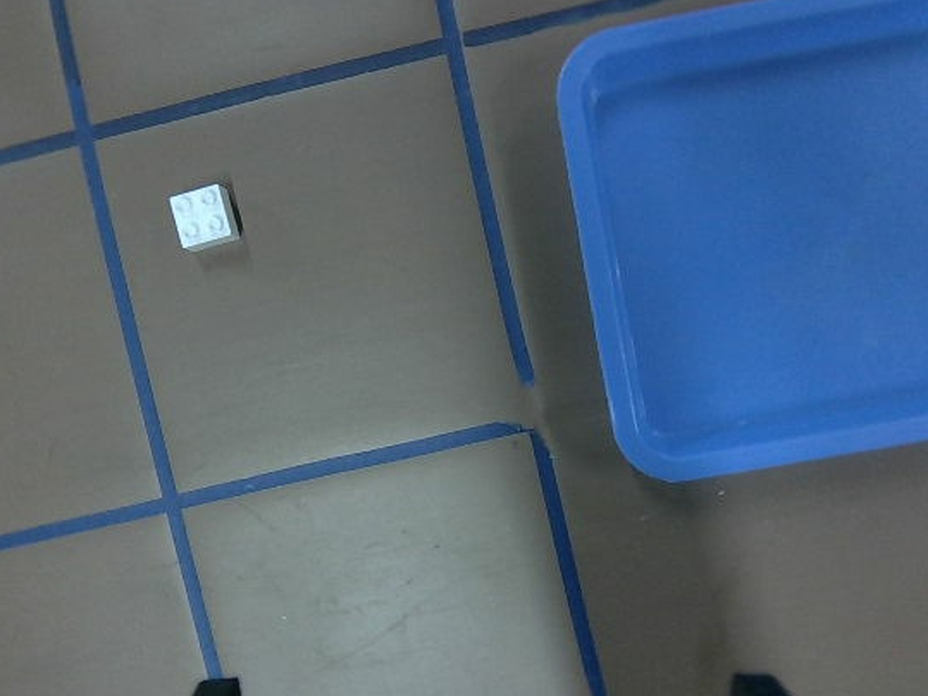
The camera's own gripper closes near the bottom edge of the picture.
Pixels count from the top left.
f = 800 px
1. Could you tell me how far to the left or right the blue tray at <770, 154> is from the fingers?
It comes to 192 mm to the right.
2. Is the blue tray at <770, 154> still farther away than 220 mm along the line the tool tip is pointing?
yes
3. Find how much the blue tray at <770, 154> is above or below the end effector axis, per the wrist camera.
168 mm up in the tool frame.
